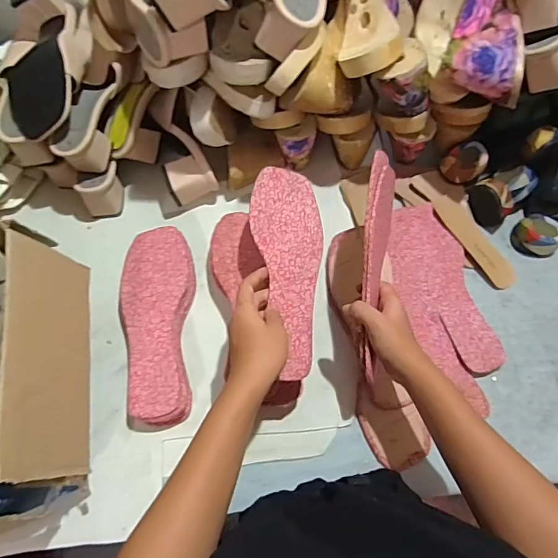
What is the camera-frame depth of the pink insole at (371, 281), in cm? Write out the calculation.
Opposite edges: (385, 153), (364, 367)
Real size across the line of sight ≈ 23.8 cm
Size in pixels = √((385 − 364)² + (367 − 153)²) = 215 px
Focal length ≈ 470 px
Depth = focal length × real size ÷ size in pixels = 470 × 23.8 ÷ 215 = 52.0 cm
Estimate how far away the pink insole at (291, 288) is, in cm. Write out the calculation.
Opposite edges: (264, 168), (306, 377)
Real size across the line of sight ≈ 23.9 cm
Size in pixels = √((306 − 264)² + (377 − 168)²) = 213 px
Depth = focal length × real size ÷ size in pixels = 470 × 23.9 ÷ 213 = 52.7 cm
